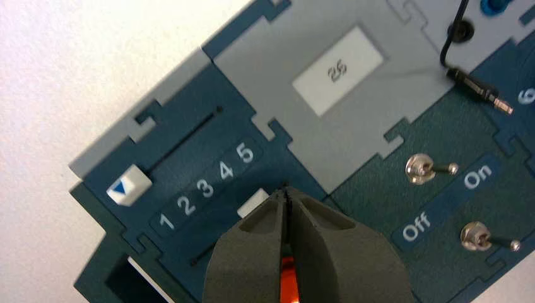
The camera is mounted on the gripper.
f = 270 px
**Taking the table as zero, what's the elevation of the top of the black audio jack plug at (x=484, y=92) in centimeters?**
9.8

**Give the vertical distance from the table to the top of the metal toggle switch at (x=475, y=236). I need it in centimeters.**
11.0

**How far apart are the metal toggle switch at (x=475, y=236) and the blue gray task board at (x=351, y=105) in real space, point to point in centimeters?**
10.4

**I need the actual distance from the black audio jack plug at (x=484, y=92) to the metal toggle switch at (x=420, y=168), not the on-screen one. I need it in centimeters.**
5.3

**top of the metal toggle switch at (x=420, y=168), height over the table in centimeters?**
11.1

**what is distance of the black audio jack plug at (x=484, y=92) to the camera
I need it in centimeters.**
14.7

